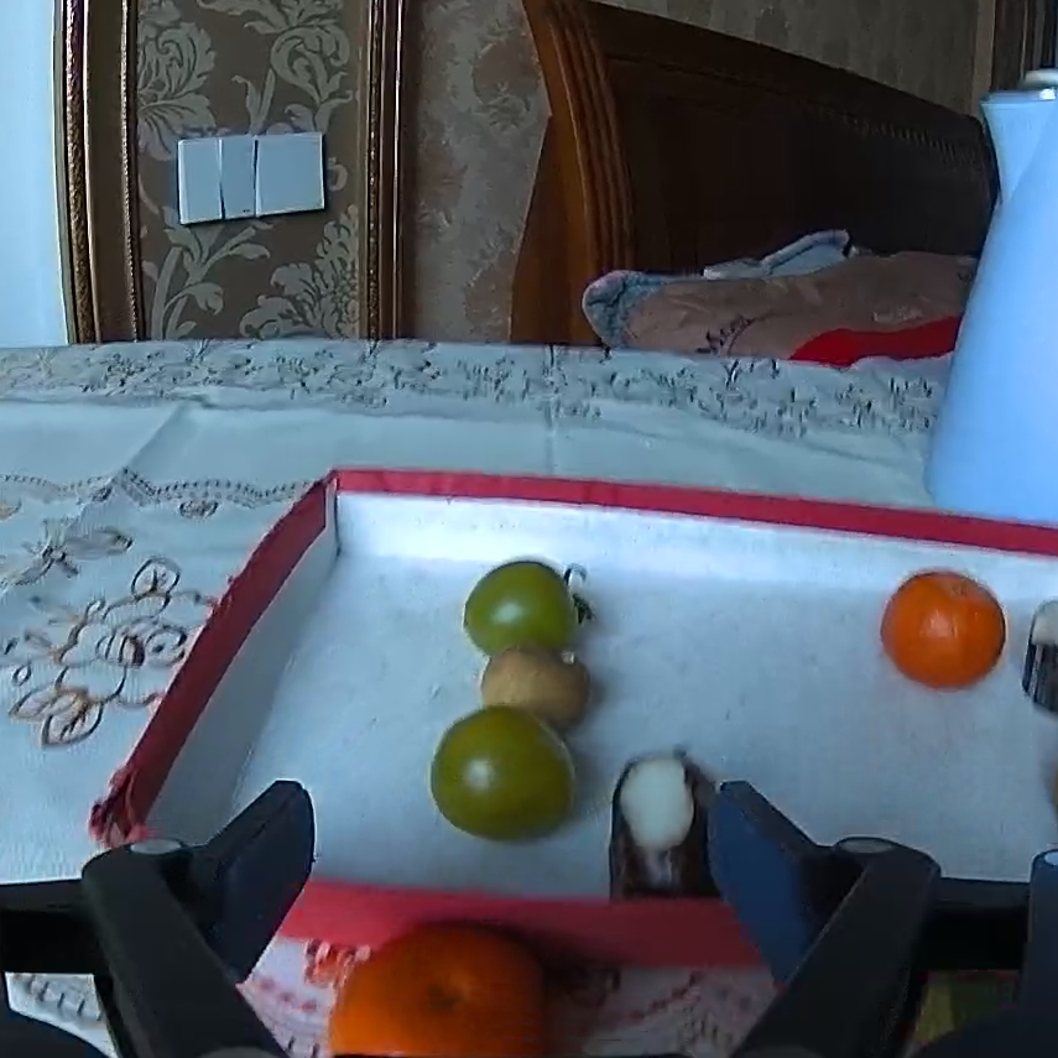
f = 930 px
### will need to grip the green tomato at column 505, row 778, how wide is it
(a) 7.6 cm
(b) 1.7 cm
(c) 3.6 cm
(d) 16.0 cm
(c) 3.6 cm

